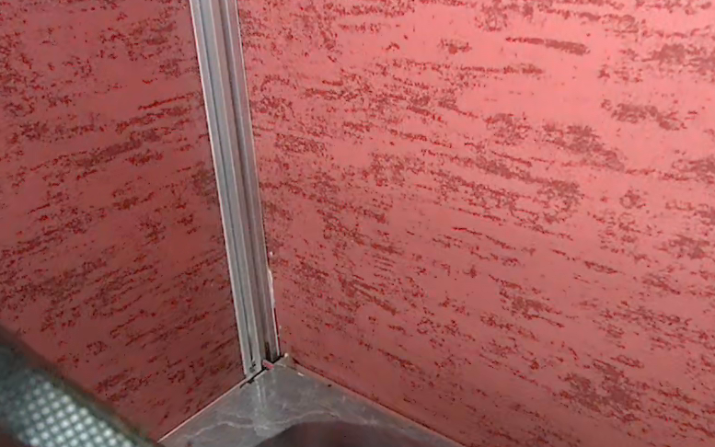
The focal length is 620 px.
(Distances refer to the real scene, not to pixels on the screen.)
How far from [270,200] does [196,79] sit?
143 mm

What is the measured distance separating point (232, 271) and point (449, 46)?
387 millimetres

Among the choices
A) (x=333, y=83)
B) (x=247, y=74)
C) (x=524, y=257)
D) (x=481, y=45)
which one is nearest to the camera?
(x=481, y=45)

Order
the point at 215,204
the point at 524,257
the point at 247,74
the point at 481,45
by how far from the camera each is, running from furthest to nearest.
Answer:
the point at 215,204
the point at 247,74
the point at 524,257
the point at 481,45

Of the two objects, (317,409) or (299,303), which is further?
(299,303)

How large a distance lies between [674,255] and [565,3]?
18.7 centimetres

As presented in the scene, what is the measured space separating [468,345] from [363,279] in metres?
0.136

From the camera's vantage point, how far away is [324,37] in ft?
1.952

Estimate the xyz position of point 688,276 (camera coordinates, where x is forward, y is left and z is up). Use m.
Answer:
(0.431, -0.245, -0.036)

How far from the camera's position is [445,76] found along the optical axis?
518 millimetres

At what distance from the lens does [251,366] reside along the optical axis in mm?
801

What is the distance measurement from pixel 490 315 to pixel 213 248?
340 millimetres

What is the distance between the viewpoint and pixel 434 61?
1.704 ft

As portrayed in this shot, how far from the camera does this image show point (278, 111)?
0.671m

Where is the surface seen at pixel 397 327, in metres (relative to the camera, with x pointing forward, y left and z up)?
(0.659, -0.046, -0.104)

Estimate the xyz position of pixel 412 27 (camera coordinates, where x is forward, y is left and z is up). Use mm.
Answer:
(523, -49, 153)

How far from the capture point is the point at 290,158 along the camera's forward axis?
68.2 centimetres

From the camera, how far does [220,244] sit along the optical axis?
2.452 feet

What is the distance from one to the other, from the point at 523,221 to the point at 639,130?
122 mm

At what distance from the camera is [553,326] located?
525mm

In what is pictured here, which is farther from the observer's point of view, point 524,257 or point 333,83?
point 333,83

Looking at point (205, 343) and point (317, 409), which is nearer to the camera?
point (317, 409)

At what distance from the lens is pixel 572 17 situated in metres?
0.430
